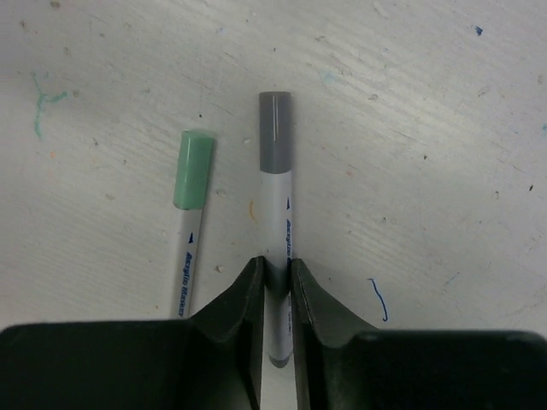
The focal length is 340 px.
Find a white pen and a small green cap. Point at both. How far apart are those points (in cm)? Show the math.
White pen: at (276, 108), depth ≈ 12.5 cm
Small green cap: at (197, 144), depth ≈ 13.3 cm
Gap in the image plane ≈ 3.4 cm
Depth gap = 13.3 − 12.5 = 0.8 cm
Total distance = √(gap in the image plane² + depth gap²) = √(3.4² + 0.8²) = 3.5 cm
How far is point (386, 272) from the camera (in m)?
0.149
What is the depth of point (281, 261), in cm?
14.1
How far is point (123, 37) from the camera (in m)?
0.128
